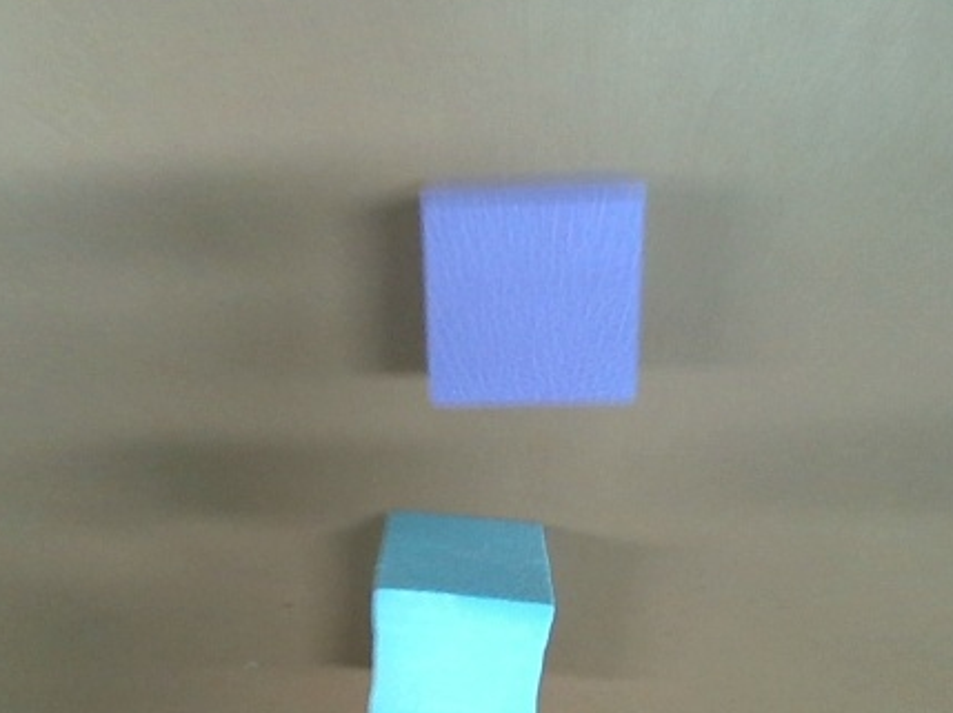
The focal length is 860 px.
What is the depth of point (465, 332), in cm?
23.6
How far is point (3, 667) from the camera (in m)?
0.371
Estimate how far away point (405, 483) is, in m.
0.318
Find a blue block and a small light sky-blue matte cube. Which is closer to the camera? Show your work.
Blue block: pixel (529, 263), depth ~ 22.7 cm
Small light sky-blue matte cube: pixel (465, 605), depth ~ 27.2 cm
Depths: 22.7 < 27.2
Closer to the camera: blue block
